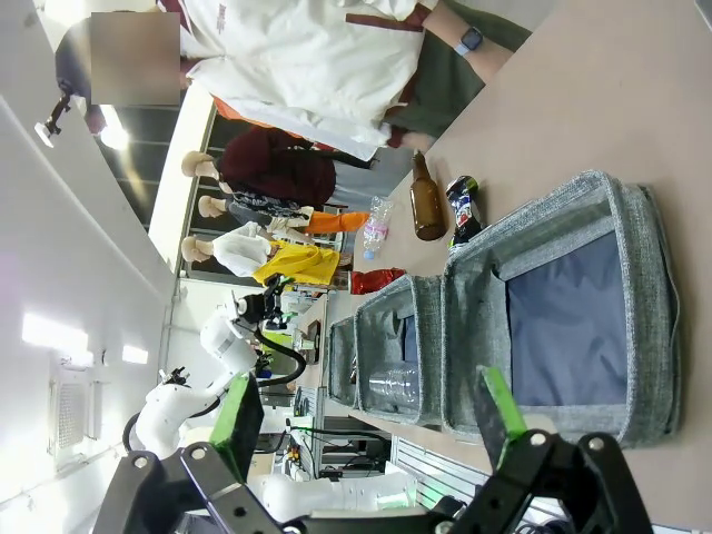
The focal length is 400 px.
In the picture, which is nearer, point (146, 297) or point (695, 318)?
point (695, 318)

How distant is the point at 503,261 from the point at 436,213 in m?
0.240

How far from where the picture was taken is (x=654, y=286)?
0.794 feet

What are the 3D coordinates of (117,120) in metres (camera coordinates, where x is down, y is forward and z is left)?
(-1.944, 4.186, 3.008)

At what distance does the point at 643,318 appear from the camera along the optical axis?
0.238 m

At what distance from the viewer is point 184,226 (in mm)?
5536

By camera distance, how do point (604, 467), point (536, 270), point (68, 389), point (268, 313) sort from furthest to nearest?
point (68, 389) → point (268, 313) → point (536, 270) → point (604, 467)

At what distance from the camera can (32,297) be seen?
1.944 metres

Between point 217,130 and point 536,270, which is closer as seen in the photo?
point 536,270

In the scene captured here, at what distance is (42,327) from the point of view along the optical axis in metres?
2.069

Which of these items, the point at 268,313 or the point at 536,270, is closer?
the point at 536,270

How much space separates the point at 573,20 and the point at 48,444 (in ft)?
10.551

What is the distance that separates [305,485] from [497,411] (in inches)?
38.59

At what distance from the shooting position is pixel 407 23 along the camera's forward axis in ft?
2.124

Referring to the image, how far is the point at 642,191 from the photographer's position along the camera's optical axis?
26.8cm

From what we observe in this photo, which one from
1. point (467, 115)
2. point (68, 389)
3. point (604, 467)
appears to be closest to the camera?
point (604, 467)

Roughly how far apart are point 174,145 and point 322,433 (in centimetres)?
525.3

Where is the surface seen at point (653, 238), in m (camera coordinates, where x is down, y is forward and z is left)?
(-0.028, 0.250, -0.228)

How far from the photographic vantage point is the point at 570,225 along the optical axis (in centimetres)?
36.1

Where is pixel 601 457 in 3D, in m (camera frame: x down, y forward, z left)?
(0.051, 0.089, -0.068)

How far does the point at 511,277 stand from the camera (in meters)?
0.487

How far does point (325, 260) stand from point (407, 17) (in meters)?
2.358

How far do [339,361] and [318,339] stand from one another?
1337mm
